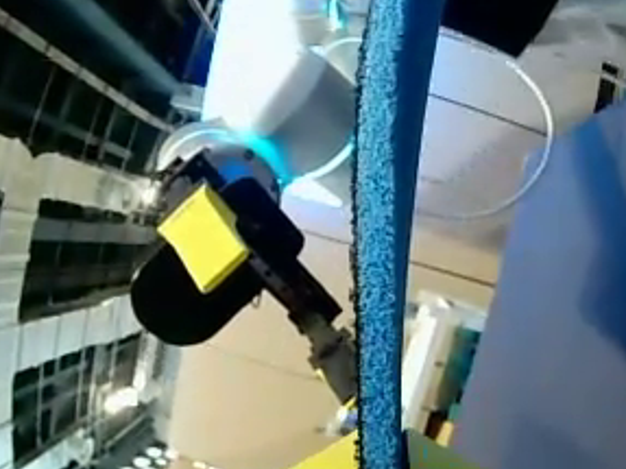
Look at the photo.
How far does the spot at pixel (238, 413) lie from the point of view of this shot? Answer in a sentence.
The spot at pixel (238, 413) sits 245 cm from the camera.
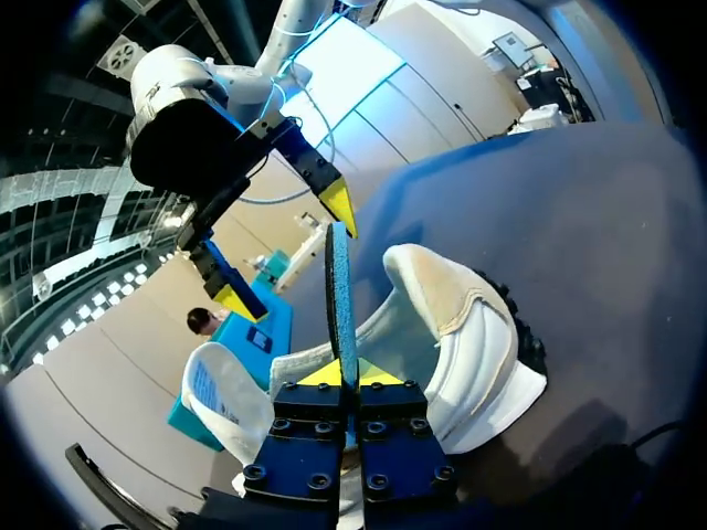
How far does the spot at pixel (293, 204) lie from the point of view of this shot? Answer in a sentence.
The spot at pixel (293, 204) sits 209 cm from the camera.
